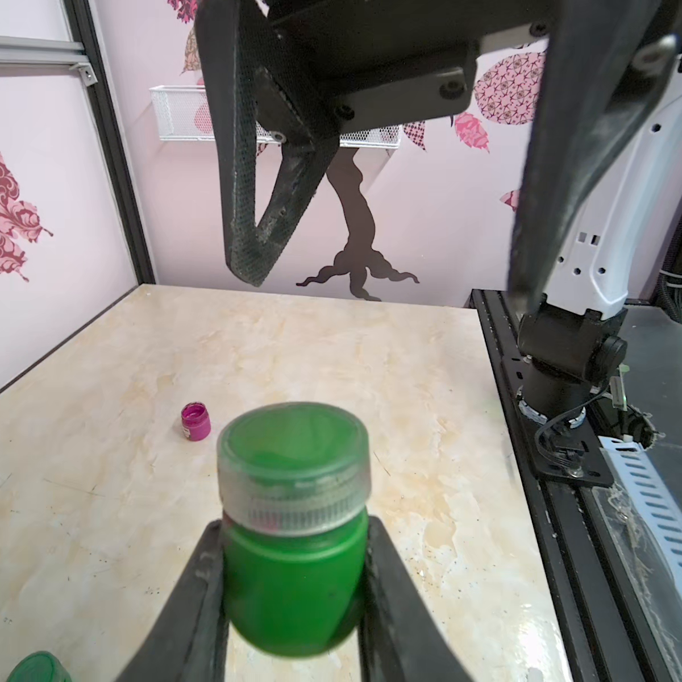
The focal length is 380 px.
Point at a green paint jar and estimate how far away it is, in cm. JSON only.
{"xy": [291, 448], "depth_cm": 7.7}
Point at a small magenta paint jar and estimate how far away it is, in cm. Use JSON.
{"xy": [193, 415], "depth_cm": 47.9}
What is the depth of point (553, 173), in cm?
7.6
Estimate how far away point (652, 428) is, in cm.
44.2
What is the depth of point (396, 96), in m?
0.142
